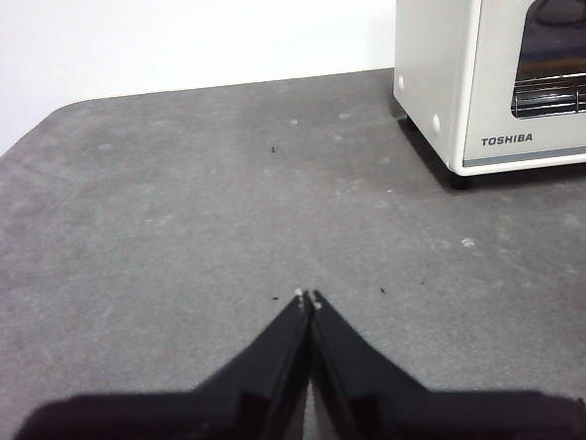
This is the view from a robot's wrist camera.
(1) At which pixel can you see the oven, and how far away, in mm?
Solution: <509, 71>, 325 millimetres
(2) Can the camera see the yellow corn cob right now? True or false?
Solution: false
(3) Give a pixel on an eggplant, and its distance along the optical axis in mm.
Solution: I can't tell, because I don't see any eggplant.
